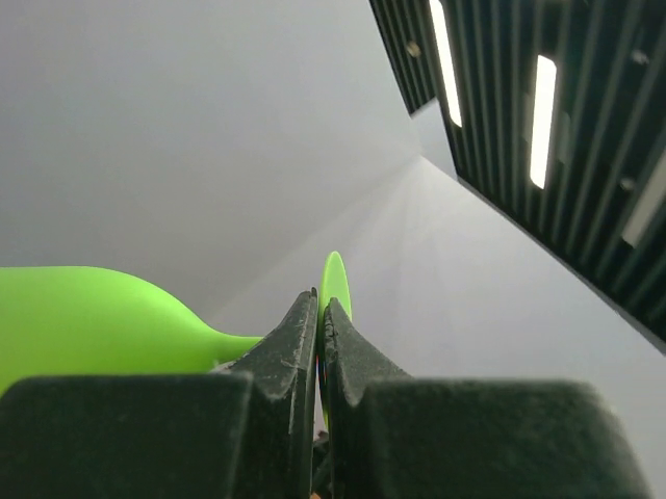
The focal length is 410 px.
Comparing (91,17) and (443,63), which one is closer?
(91,17)

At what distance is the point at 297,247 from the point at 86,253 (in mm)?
555

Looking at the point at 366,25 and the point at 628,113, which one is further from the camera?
the point at 628,113

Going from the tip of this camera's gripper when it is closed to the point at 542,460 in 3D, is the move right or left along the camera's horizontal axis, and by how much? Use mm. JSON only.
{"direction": "right", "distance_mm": 18}

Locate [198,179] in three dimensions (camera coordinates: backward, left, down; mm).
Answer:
(-923, 288, -165)

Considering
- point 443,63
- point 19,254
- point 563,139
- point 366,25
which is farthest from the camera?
point 443,63

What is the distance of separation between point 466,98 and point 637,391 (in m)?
3.329

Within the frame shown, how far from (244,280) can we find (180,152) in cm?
48.1

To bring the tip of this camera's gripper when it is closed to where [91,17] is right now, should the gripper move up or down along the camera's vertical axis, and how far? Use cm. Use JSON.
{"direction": "up", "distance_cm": 38.7}

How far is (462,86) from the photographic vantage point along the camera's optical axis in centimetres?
353.4

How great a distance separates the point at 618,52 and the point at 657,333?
81.69 inches

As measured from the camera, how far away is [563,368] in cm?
80.4

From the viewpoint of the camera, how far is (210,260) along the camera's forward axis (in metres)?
1.110

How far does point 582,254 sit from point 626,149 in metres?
1.148

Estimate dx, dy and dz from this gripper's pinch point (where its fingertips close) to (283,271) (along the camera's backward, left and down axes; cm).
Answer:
(-106.1, 12.2, 3.9)

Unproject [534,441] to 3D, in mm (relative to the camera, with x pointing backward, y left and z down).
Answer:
(-30, -16, 14)

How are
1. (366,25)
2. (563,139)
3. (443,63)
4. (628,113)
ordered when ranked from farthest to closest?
(443,63)
(563,139)
(628,113)
(366,25)

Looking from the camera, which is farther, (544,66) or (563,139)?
(563,139)

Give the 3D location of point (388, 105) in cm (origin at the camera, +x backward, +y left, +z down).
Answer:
(-106.5, -16.5, -38.4)

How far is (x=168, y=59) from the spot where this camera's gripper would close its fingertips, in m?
0.741

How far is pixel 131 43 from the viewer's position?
682 mm

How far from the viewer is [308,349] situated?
96 mm

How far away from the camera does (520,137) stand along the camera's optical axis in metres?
3.240

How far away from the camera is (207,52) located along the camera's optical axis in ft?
2.481

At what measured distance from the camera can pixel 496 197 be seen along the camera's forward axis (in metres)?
4.008

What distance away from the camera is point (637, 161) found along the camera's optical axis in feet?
7.992

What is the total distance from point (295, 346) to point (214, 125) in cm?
84.8
